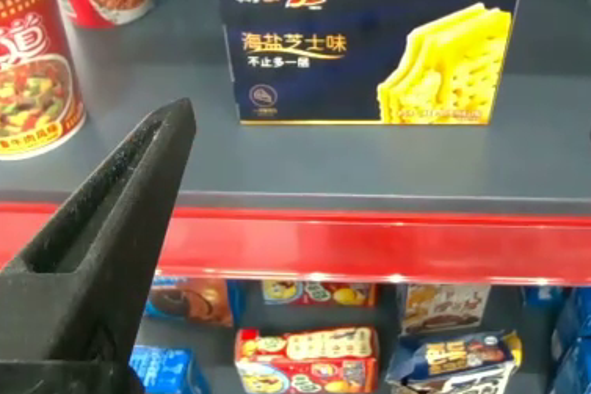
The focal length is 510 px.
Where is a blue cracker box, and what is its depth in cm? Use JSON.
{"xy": [369, 25], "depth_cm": 28.0}
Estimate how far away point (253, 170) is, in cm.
28.7
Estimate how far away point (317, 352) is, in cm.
55.6
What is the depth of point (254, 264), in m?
0.286
